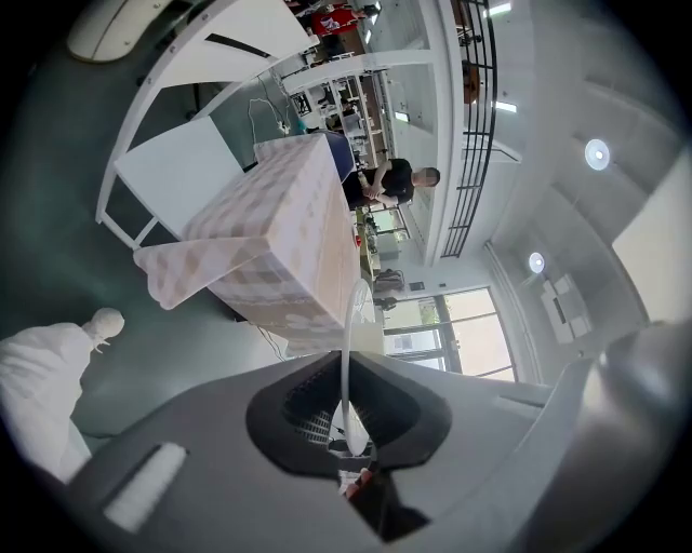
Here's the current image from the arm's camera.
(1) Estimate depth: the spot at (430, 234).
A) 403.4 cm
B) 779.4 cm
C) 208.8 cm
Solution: A
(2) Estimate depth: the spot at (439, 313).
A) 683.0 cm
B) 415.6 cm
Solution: B
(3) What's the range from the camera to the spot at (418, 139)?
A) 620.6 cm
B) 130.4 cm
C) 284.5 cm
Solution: C
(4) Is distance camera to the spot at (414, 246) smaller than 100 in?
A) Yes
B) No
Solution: B
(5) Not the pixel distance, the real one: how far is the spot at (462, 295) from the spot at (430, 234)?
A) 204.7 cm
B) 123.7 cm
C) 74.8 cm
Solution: A
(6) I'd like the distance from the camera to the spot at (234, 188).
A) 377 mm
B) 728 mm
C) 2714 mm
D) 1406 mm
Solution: A
